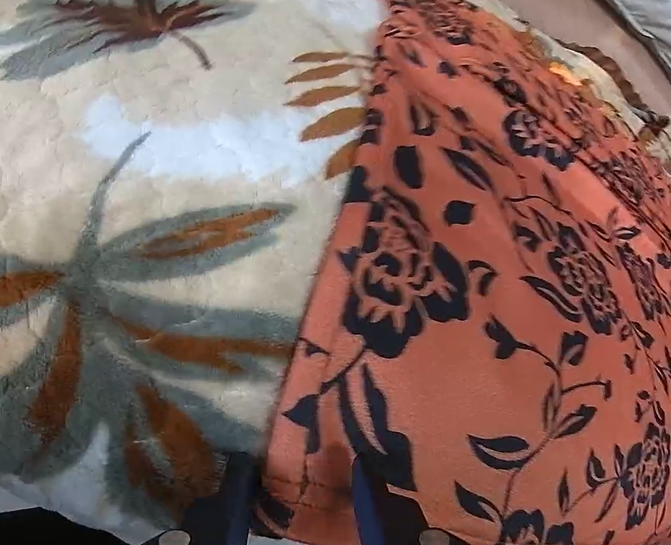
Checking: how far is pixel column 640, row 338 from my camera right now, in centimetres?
About 22.2 centimetres.
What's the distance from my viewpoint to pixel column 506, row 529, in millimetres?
About 137 millimetres.
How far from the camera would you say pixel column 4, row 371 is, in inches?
About 3.7 inches.
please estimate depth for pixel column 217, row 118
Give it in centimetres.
About 16.1 centimetres.
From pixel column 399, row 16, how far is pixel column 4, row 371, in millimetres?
About 322 millimetres.
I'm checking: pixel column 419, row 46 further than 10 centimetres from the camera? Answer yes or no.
Yes.
